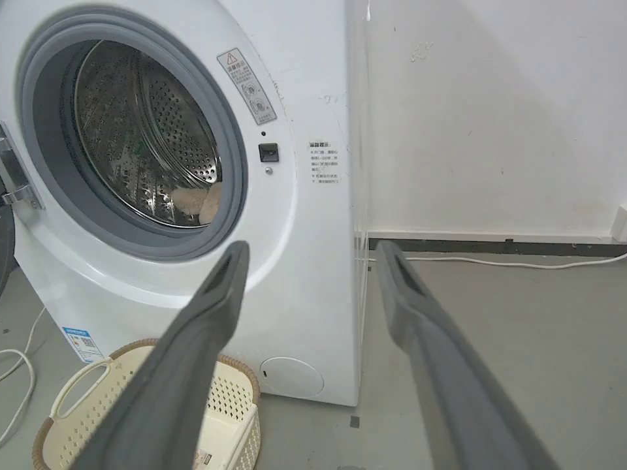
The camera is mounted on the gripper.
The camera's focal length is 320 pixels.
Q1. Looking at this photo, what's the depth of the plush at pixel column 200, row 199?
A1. I'd say 65.3 centimetres.

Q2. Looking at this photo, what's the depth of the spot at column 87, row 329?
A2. I'd say 61.3 centimetres.

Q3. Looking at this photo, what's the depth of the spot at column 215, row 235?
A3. I'd say 44.5 centimetres.

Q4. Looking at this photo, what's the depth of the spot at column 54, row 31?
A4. I'd say 34.4 centimetres.

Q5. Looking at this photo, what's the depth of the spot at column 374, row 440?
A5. I'd say 54.3 centimetres.

